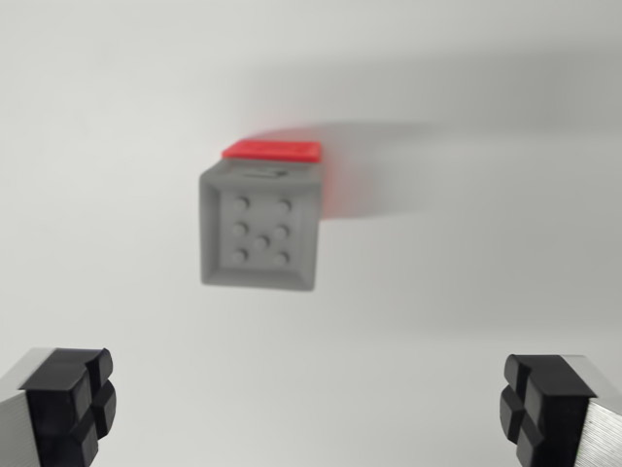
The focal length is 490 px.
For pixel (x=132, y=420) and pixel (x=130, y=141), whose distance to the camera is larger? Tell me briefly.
Pixel (x=132, y=420).
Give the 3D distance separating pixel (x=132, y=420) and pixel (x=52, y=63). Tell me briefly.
roughly 0.264 metres
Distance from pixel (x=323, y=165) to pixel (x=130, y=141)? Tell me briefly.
That's roughly 0.128 metres.
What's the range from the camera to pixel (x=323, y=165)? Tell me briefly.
Close to 0.327 metres.
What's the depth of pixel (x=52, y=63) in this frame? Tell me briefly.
About 0.313 metres from the camera.
